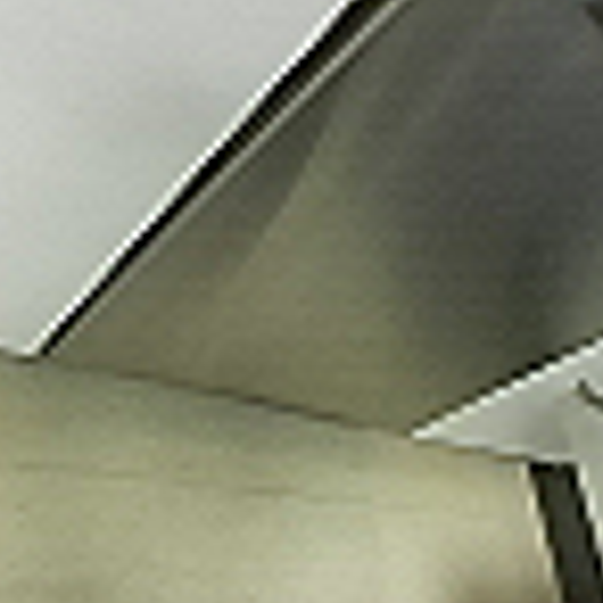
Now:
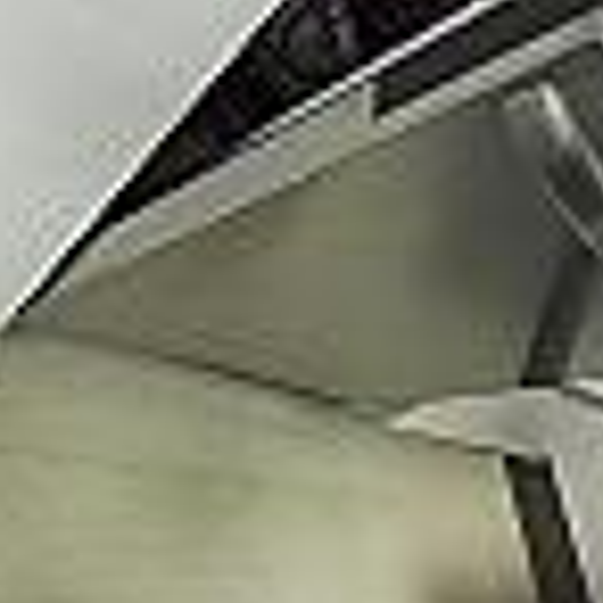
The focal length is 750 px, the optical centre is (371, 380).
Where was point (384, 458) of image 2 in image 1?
[408, 466]
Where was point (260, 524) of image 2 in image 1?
[285, 534]
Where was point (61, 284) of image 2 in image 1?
[90, 309]
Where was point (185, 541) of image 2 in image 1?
[213, 552]
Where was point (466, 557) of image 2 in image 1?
[491, 564]
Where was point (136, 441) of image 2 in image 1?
[164, 455]
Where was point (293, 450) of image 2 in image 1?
[317, 460]
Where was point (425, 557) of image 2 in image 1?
[449, 565]
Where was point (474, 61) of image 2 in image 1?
moved
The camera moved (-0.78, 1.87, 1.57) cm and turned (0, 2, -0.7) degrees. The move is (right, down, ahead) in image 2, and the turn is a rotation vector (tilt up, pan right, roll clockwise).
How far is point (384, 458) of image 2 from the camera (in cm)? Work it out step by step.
In image 1: (408, 466)
Lens distortion: small
Corrected for the turn = (408, 466) rotated by (0, -2, 0.7) degrees = (381, 466)
Disparity in y = 466 - 458 = 8 px, too small to triangulate
Depth by eye ~ 139.2 cm
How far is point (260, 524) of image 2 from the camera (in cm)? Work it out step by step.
In image 1: (285, 534)
Lens distortion: small
Corrected for the turn = (285, 534) rotated by (0, -2, 0.7) degrees = (256, 533)
Disparity in y = 533 - 524 = 9 px, too small to triangulate
Depth by eye ~ 111.7 cm
